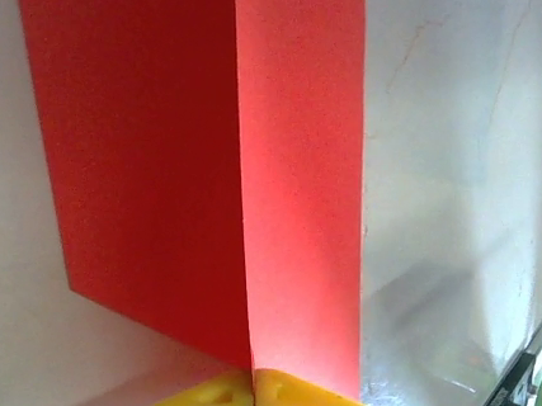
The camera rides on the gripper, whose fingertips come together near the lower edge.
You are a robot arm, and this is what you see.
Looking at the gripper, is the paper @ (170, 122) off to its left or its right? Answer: left
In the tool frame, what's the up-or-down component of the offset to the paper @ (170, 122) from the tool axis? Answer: 2 in up
